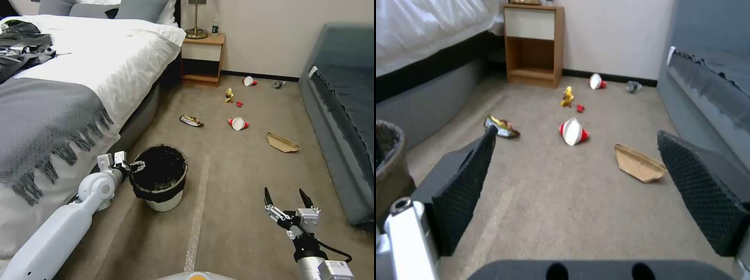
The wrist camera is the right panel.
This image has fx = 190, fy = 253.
Q: Please work out how wide the red-and-white paper cup at column 573, row 131 is. Answer in centimeters. No need to be exact.
A: about 10 cm
Q: Which one is less deep in the scene, the yellow scrap at column 567, row 96 or the flattened brown paper bag at column 639, row 163?
A: the flattened brown paper bag
Q: Now find how far the flattened brown paper bag at column 639, row 163 is from the red-and-white paper cup at column 573, row 131. Answer in centimeters. No need to be exact.
A: about 31 cm
